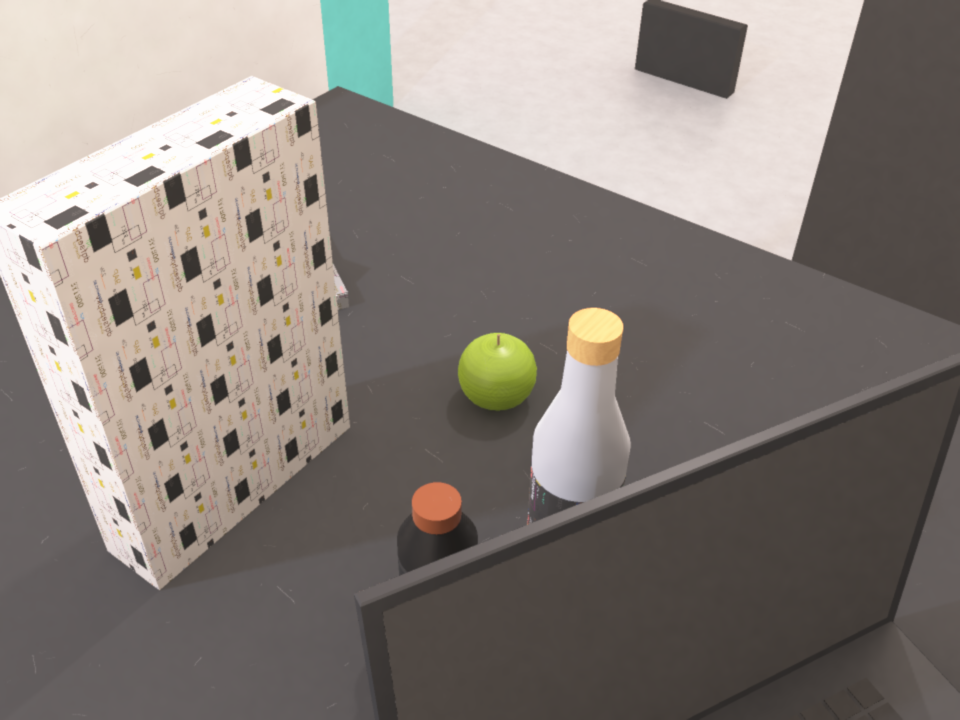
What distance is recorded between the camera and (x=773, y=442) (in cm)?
48.5

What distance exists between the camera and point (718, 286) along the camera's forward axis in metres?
0.95

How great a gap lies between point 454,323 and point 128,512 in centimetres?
36.5

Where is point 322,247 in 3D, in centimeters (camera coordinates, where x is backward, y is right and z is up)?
(-67.5, -10.9, 7.8)

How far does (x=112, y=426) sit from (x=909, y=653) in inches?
20.69

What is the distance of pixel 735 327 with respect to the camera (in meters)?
0.91

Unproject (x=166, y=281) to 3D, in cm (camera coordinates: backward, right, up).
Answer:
(-56.8, -18.2, 4.6)

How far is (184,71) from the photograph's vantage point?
108.7cm

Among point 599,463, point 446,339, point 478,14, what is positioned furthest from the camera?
point 478,14

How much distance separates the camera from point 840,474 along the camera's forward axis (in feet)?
1.74

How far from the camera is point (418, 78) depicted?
3.33 m

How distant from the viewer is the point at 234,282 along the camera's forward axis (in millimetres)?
616

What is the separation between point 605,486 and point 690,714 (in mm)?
148

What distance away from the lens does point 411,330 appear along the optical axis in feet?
2.94

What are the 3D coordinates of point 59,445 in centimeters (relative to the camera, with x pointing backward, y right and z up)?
(-78.4, -33.7, -6.8)

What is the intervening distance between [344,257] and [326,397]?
0.852ft

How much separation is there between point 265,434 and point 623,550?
32.9 centimetres

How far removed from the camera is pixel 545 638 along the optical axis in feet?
1.58

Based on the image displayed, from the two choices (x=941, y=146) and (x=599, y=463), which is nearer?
(x=599, y=463)

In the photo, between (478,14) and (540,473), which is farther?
(478,14)

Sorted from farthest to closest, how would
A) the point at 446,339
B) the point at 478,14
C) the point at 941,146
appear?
the point at 478,14 > the point at 941,146 > the point at 446,339

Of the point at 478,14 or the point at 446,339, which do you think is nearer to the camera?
the point at 446,339

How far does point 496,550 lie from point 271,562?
1.048ft
